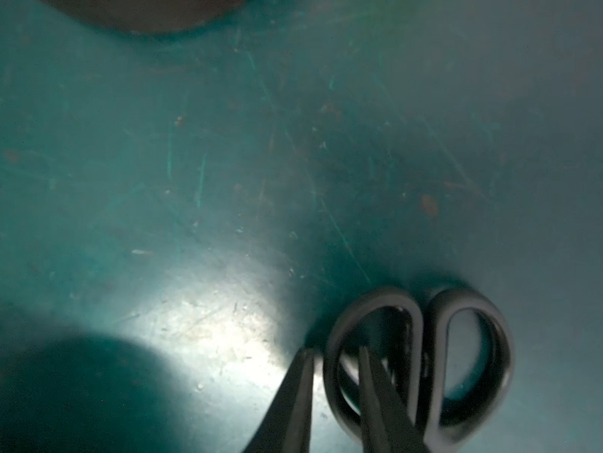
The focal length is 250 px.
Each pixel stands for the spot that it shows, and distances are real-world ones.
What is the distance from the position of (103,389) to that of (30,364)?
2.9 cm

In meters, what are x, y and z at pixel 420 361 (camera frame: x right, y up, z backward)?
(0.042, -0.044, -0.086)

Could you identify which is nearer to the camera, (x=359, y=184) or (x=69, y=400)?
(x=359, y=184)

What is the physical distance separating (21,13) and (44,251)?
75mm

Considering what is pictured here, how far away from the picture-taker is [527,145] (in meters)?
0.085

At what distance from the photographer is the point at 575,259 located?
0.088 m

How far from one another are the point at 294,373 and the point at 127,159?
8.9 cm

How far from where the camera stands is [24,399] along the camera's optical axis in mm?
112

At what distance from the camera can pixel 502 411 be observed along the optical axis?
0.099 meters

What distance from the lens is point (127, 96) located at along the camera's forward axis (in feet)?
0.303

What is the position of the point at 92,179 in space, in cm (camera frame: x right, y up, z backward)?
(-7.4, 1.6, -9.7)

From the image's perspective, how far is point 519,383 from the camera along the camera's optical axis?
0.317 feet

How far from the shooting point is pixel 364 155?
8.9cm

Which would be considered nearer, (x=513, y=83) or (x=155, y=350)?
(x=513, y=83)

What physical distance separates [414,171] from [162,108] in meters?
0.091

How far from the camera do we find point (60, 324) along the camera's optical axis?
106 millimetres
